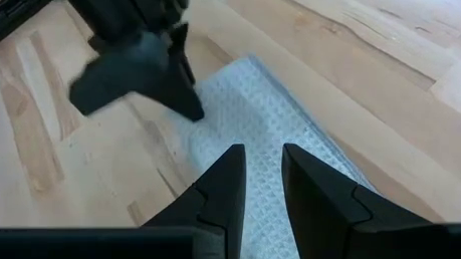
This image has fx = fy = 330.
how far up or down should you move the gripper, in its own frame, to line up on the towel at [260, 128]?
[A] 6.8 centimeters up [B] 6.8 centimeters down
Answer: B
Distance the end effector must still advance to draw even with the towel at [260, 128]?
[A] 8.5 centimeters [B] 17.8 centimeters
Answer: B
